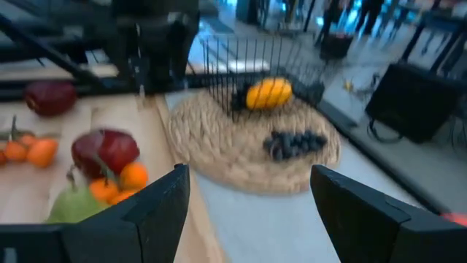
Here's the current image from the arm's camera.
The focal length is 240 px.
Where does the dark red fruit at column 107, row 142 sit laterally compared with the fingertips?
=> left 189 millimeters
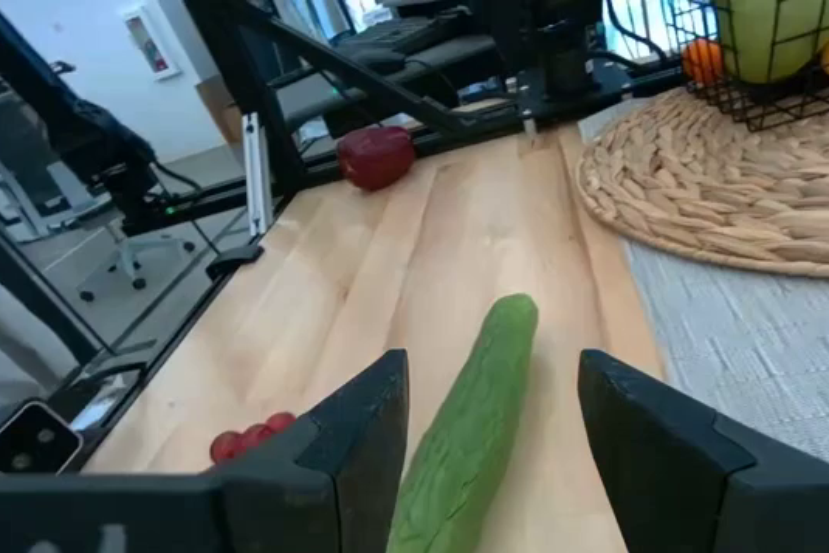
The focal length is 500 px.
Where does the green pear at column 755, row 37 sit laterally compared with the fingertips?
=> right 198 millimeters
